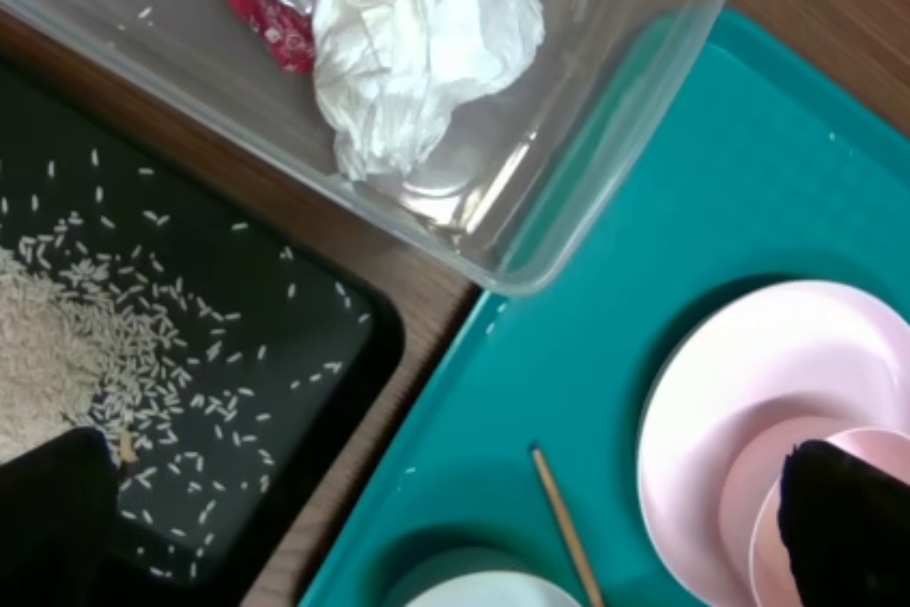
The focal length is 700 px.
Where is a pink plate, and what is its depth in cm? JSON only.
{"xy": [805, 351], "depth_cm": 38.6}
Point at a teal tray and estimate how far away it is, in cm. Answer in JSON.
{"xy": [781, 190], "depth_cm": 38.6}
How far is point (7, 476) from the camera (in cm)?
7.6
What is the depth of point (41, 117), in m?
0.310
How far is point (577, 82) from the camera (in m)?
0.353
